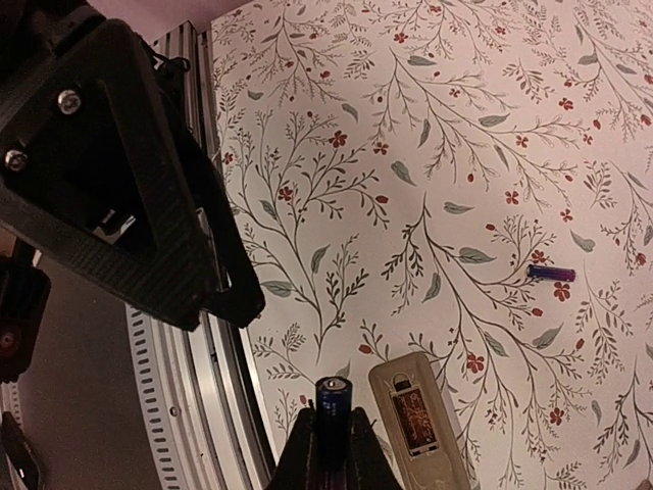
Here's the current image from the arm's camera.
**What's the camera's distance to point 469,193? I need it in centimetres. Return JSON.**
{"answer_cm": 29.1}

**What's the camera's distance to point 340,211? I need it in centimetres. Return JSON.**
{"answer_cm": 32.0}

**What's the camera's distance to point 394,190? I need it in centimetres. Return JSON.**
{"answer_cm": 31.2}

